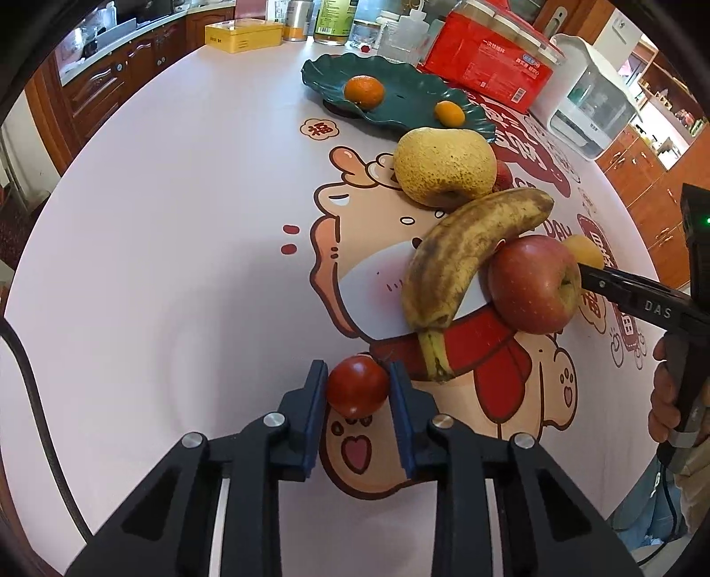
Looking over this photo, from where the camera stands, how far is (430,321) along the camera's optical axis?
0.422 ft

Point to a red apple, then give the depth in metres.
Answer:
(533, 284), 0.127 metres

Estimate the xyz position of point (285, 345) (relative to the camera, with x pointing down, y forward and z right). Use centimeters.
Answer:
(2.2, 13.2, -3.4)

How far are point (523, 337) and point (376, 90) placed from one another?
251mm

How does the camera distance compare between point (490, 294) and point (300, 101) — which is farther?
point (300, 101)

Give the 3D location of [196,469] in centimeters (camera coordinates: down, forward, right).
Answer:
(4.2, 5.1, -3.9)

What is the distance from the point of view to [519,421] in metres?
0.14

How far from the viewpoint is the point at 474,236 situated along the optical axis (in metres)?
0.14

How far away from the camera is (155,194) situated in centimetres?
14.9

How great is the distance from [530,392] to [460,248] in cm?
11.3

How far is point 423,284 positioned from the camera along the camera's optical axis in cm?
13.4

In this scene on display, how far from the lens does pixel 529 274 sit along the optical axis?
0.422 feet

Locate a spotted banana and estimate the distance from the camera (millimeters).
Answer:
[462,262], 135 millimeters

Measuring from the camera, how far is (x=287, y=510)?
3.91 inches

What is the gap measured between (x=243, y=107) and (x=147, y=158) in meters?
0.11

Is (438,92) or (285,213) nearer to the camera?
(285,213)

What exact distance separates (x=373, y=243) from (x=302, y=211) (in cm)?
5.0

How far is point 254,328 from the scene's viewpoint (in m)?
0.13

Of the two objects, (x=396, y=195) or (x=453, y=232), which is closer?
(x=453, y=232)

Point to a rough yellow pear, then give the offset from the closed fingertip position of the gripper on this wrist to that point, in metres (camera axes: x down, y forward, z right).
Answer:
(444, 167), offset (-0.115, 0.013, 0.055)

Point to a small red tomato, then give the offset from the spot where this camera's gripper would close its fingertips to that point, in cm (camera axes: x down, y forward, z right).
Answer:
(357, 386), offset (-0.1, -2.7, 0.2)
